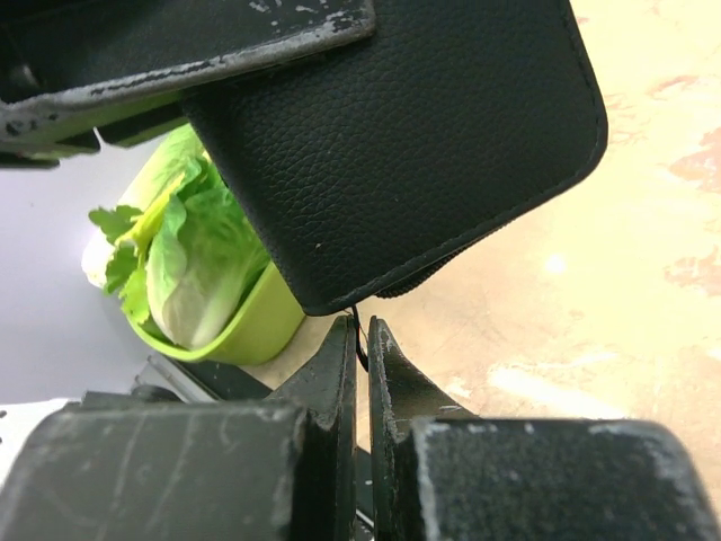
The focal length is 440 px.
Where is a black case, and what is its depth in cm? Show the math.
Location: (374, 157)
Opposite edges: (250, 218), (583, 47)
Apparent span = √((583 − 250)² + (218 − 47)²) = 374 px
True span ≈ 8.5 cm
Distance = focal length × true span ÷ apparent span = 440 × 8.5 ÷ 374 = 10.0 cm
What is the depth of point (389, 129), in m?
0.10
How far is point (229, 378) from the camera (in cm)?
44.9
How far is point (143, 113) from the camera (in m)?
0.10
